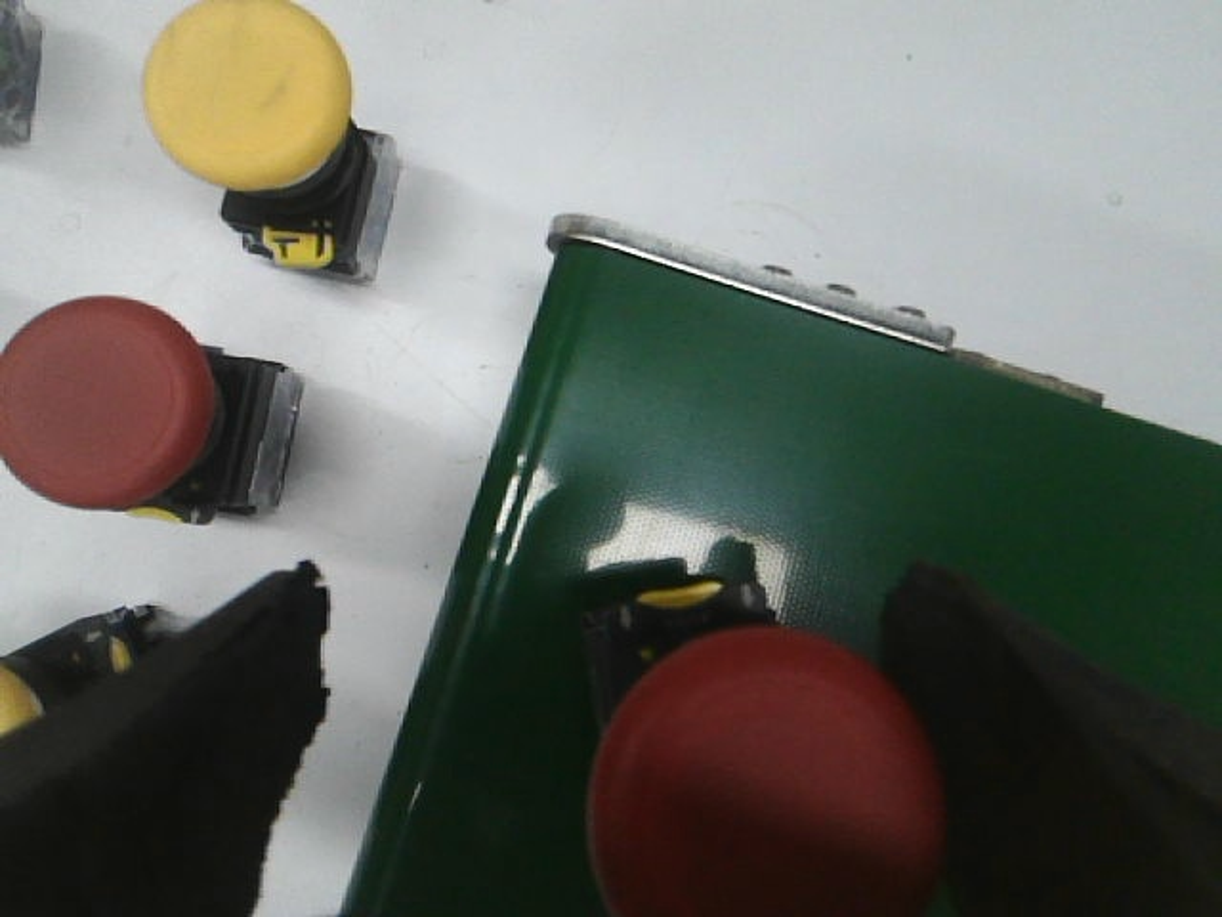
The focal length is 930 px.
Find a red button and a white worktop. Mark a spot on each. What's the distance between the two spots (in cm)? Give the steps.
Red button: pixel (764, 791), depth ≈ 9.1 cm
White worktop: pixel (802, 115), depth ≈ 26.2 cm
Offset across the image ≈ 12.6 cm
Depth offset = 26.2 − 9.1 = 17.1 cm
Straight-line distance = √(offset across the image² + depth offset²) = √(12.6² + 17.1²) = 21.2 cm
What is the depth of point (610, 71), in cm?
26.0
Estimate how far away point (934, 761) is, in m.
0.095
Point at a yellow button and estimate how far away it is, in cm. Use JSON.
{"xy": [270, 115], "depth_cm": 17.6}
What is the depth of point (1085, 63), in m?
0.270
